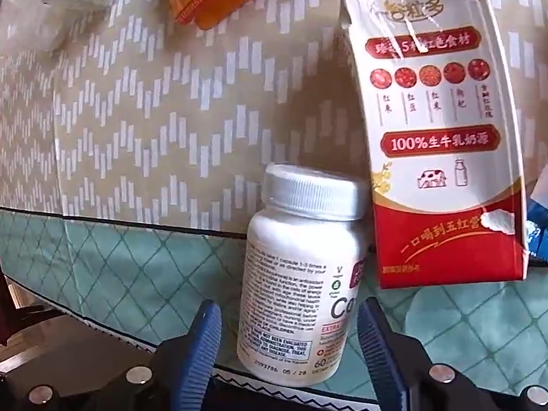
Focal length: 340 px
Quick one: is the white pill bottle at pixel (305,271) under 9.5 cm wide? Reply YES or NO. YES
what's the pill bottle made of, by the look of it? white plastic
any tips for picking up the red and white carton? Grip it gently by the sides so the soft carton doesn't get crushed.
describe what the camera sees A white supplement bottle sits between two dark gripper fingers on a patterned tablecloth, with a red and white carton next to it and bits of other packaging near the edges.
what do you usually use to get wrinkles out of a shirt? an iron
